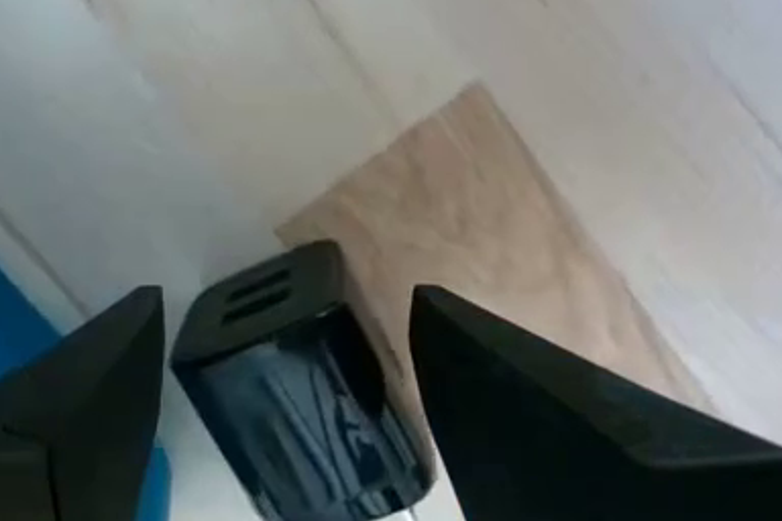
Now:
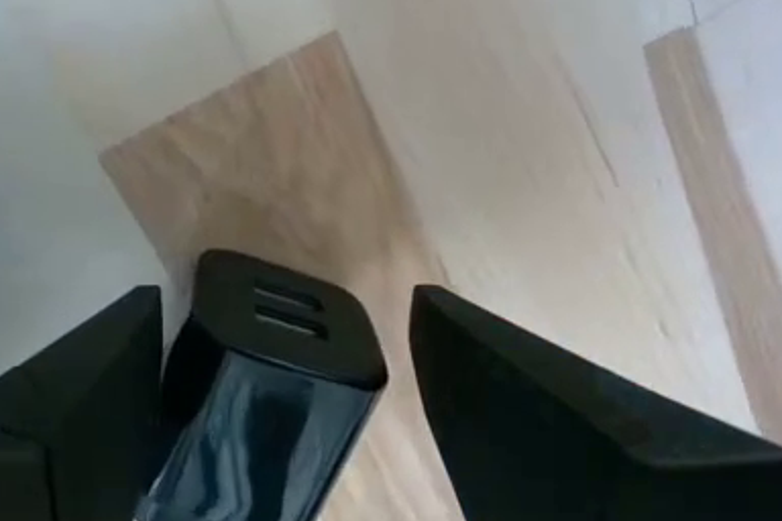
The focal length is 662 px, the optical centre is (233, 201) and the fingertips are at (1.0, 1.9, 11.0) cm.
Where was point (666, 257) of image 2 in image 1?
out of view
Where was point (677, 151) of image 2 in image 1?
out of view
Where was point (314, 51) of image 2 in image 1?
[462, 103]
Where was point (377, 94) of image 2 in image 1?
[530, 131]
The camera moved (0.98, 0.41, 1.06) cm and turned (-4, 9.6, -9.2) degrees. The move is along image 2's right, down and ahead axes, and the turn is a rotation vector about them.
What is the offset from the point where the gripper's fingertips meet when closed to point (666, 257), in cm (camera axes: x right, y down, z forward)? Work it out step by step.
In image 1: out of view, so can't triangulate
Depth by eye ≈ 11.9 cm
Right of the camera = (x - centre x) * depth / focal length = (666 - 233) * 11.9 / 662 = 7.8 cm
Down from the camera = (y - centre y) * depth / focal length = (257 - 201) * 11.9 / 662 = 1.0 cm
Offset = (right, down, depth) - fingertips = (7.8, 1.0, 11.9) - (1.0, 1.9, 11.0) = (6.8, -0.9, 0.9) cm
Between the fingers? no
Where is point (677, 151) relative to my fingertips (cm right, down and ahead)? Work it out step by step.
In image 1: out of view, so can't triangulate
Depth by eye ≈ 11.2 cm
Right of the camera = (x - centre x) * depth / focal length = (677 - 233) * 11.2 / 662 = 7.5 cm
Down from the camera = (y - centre y) * depth / focal length = (151 - 201) * 11.2 / 662 = -0.8 cm
Offset = (right, down, depth) - fingertips = (7.5, -0.8, 11.2) - (1.0, 1.9, 11.0) = (6.5, -2.7, 0.2) cm
Between the fingers? no
